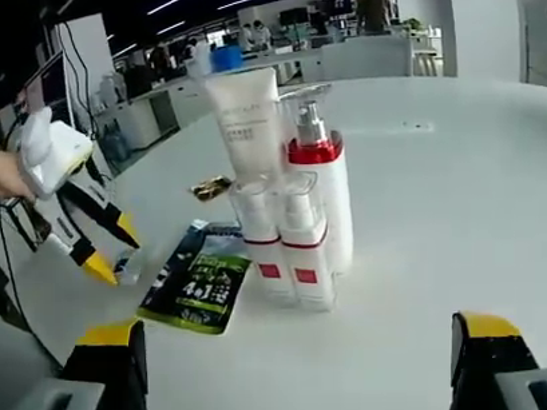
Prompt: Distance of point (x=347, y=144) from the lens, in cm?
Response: 49.1

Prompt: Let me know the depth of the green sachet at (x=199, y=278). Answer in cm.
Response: 28.5

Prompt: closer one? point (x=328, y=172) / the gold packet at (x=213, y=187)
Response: point (x=328, y=172)

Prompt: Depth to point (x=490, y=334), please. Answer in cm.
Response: 6.4

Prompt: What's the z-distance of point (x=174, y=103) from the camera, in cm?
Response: 293.7

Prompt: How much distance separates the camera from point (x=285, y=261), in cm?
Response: 20.1

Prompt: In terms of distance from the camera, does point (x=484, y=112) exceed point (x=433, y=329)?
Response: yes

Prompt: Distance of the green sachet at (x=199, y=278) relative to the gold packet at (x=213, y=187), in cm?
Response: 20.9

